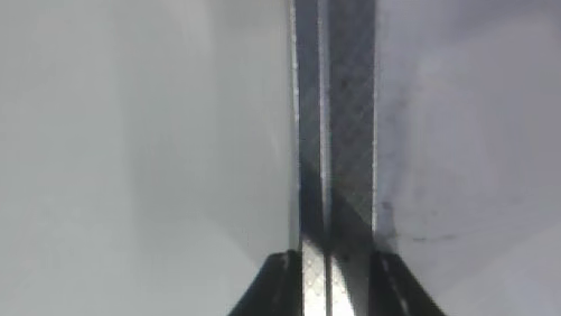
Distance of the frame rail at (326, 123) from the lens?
11.0 centimetres
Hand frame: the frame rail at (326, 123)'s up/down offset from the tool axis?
3.8 centimetres up
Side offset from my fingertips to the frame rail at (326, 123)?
0.2 centimetres left
